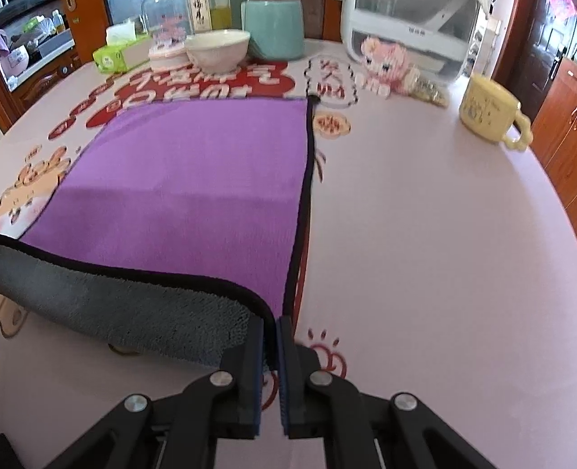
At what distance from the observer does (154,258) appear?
0.196m

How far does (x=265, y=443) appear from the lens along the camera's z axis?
0.434ft

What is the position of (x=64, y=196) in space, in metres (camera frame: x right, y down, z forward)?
(-0.250, -0.048, 0.233)

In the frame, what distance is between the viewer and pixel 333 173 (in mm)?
262

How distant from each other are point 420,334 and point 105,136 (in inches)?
16.30

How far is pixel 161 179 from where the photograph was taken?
0.244m

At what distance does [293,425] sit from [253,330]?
4.7cm

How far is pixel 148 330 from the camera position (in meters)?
0.134

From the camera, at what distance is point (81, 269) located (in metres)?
0.150

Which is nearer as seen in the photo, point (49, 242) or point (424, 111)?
point (49, 242)

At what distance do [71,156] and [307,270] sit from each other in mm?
346

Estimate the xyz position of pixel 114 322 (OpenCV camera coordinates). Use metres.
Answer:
(-0.106, 0.053, 0.138)

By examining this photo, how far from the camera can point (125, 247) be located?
0.200 meters

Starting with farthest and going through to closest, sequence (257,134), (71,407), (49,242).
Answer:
(257,134) → (49,242) → (71,407)

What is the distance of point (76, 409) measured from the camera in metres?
0.125

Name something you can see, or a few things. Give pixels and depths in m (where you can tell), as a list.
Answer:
- pink cartoon-printed tablecloth [425, 235]: 0.226 m
- white appliance [407, 10]
- yellow mug [488, 109]
- teal container [274, 26]: 0.374 m

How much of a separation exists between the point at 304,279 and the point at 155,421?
0.151m

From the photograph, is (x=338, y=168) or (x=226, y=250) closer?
(x=226, y=250)
